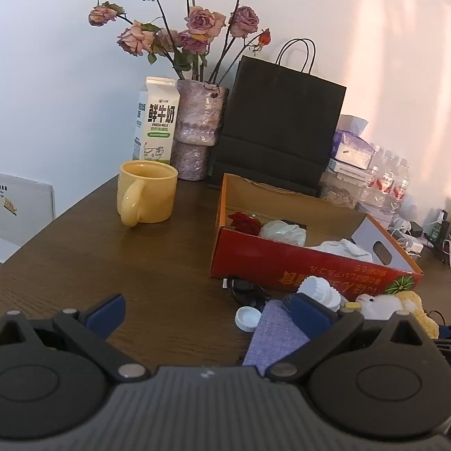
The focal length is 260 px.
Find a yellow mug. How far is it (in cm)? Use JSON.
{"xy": [145, 184], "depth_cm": 36.8}
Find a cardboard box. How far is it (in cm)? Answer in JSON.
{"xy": [271, 263], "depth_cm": 30.1}
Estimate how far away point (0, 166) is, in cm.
79.4
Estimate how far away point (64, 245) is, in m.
0.312
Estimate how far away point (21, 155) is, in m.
0.765
